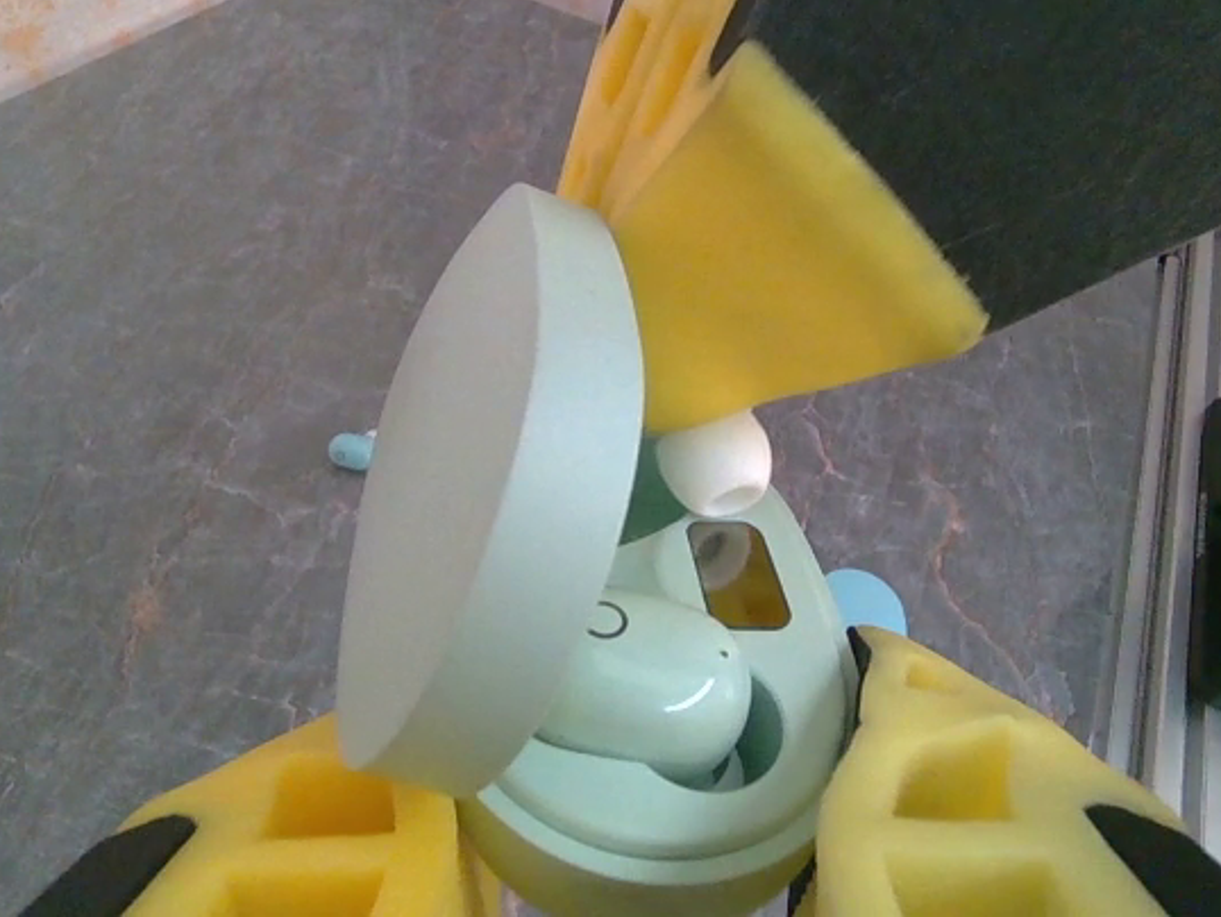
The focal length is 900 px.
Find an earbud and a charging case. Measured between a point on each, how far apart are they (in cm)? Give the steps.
Earbud: at (654, 691), depth ≈ 7.0 cm
Charging case: at (498, 484), depth ≈ 5.5 cm
Difference in the image plane ≈ 2.1 cm
Depth difference = 7.0 − 5.5 = 1.5 cm
Straight-line distance = √(difference in the image plane² + depth difference²) = √(2.1² + 1.5²) = 2.6 cm
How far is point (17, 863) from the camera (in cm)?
28.9
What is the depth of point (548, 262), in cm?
6.8
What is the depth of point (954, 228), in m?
0.072
